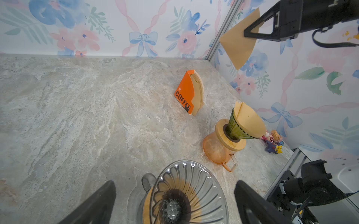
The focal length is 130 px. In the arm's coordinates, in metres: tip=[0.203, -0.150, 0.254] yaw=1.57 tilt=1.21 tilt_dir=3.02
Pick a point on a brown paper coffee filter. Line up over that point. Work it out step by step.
Brown paper coffee filter: at (237, 46)
Going straight down, the gripper lands at: (153, 204)
Offset right in the image ≈ 0.170 m
Offset up in the image ≈ 0.330 m
Image right, in the arm's axes = (cos(yaw), sin(yaw)) = (cos(1.57), sin(1.57)) = (0.001, 1.000)
Image up, in the arm's axes = (-sin(yaw), cos(yaw)) = (-1.000, 0.001)
Move = offset right × image right + offset up × image up = 0.170 × (0.001, 1.000) + 0.330 × (-1.000, 0.001) = (-0.330, 0.170) m
Goal = tip + move = (0.203, -0.150) + (-0.330, 0.170) = (-0.127, 0.020) m
Distance to move = √((-0.330)² + 0.170²) = 0.371 m
Lined up to begin with (within 0.02 m)? 0.371 ≥ 0.02, so no
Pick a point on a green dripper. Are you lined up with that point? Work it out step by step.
Green dripper: at (235, 128)
Going straight down, the gripper lands at: (153, 204)
Offset right in the image ≈ 0.201 m
Offset up in the image ≈ 0.167 m
Image right, in the arm's axes = (cos(yaw), sin(yaw)) = (cos(1.57), sin(1.57)) = (0.001, 1.000)
Image up, in the arm's axes = (-sin(yaw), cos(yaw)) = (-1.000, 0.001)
Move = offset right × image right + offset up × image up = 0.201 × (0.001, 1.000) + 0.167 × (-1.000, 0.001) = (-0.167, 0.201) m
Goal = tip + move = (0.203, -0.150) + (-0.167, 0.201) = (0.036, 0.051) m
Distance to move = √((-0.167)² + 0.201²) = 0.261 m
Lined up (within 0.02 m)? 0.261 ≥ 0.02, so no
